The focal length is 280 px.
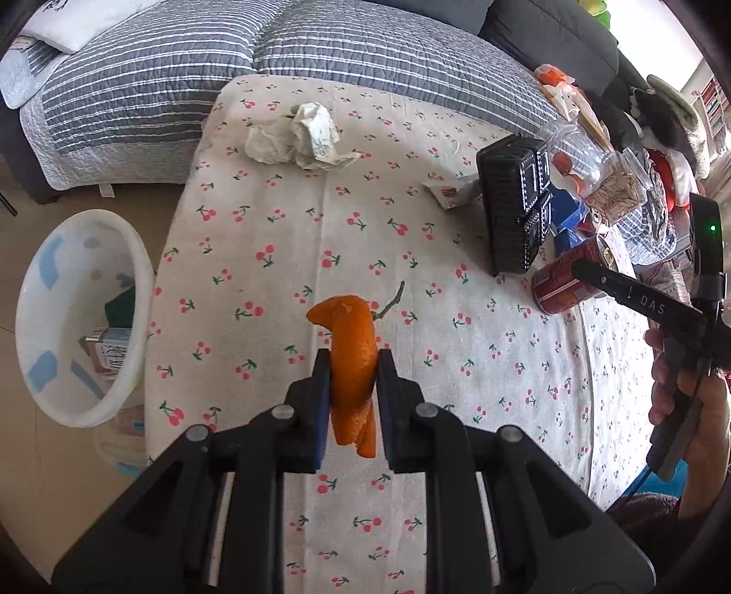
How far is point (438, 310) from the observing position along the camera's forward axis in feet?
0.683

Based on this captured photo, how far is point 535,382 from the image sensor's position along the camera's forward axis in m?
0.206

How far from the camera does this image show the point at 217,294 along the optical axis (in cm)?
17.6

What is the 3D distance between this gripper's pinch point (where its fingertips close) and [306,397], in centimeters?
4.8

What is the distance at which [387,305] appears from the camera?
19.9cm

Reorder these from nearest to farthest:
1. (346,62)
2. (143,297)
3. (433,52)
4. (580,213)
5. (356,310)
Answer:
1. (356,310)
2. (143,297)
3. (580,213)
4. (346,62)
5. (433,52)

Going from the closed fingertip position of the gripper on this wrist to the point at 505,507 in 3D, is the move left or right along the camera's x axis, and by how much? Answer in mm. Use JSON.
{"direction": "right", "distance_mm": 37}

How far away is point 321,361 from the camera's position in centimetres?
10.9

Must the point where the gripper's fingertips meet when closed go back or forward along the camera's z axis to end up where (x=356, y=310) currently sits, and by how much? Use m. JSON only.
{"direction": "back", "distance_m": 0.018}

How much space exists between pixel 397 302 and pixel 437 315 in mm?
33

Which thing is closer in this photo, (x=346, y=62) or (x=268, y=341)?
(x=268, y=341)

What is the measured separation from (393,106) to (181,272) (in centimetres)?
30.5

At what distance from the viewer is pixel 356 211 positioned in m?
0.224

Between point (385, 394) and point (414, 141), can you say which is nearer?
point (385, 394)

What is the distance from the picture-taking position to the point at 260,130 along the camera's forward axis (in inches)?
8.34

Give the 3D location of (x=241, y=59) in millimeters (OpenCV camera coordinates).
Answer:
(-155, -312, 266)

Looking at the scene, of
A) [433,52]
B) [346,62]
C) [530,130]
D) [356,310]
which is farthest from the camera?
[530,130]

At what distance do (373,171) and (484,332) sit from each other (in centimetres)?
17.4

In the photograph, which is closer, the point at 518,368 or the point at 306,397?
the point at 306,397

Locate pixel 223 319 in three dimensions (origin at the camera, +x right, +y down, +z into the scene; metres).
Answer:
(-0.086, 0.021, 0.170)

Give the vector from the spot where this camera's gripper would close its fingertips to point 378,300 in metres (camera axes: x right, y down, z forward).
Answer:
(0.018, -0.026, 0.068)

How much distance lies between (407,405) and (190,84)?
45.1 centimetres

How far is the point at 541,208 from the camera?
0.699ft

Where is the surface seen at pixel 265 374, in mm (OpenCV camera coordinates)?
(-55, 53, 161)

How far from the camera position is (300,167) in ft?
0.749

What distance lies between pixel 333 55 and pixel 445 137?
19.6 cm

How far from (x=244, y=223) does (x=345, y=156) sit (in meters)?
0.094
